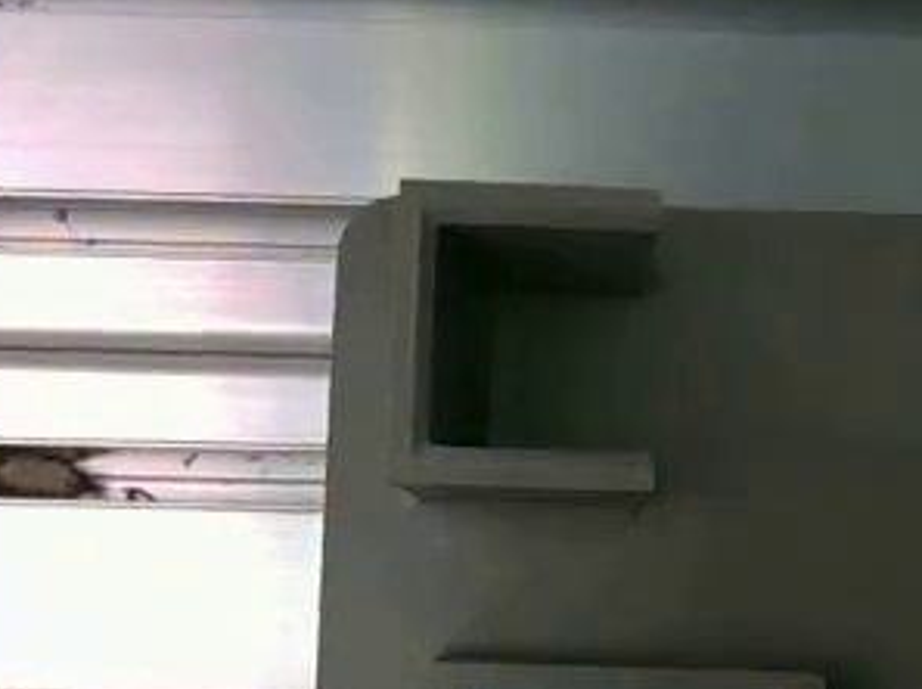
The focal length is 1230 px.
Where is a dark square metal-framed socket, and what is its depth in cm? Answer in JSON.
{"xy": [519, 277], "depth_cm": 18.2}
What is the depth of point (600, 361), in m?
0.192
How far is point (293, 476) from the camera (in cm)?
19.7
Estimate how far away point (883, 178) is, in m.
0.200
